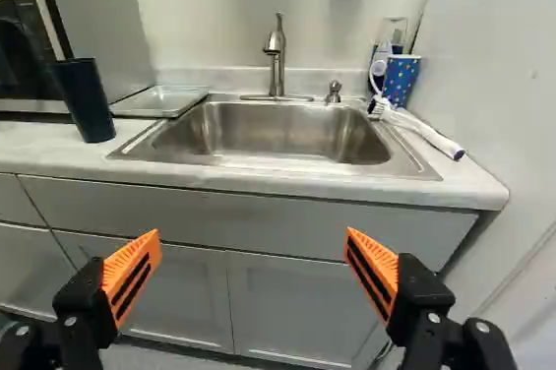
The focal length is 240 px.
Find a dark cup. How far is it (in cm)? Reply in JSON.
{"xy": [86, 102], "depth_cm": 49.2}
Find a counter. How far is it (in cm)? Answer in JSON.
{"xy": [35, 156], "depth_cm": 49.4}
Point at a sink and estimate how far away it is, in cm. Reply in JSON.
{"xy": [266, 139], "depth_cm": 86.2}
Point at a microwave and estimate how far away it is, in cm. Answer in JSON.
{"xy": [98, 30], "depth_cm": 62.7}
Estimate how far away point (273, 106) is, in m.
0.809
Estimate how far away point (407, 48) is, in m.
0.756
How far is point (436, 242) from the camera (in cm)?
43.9
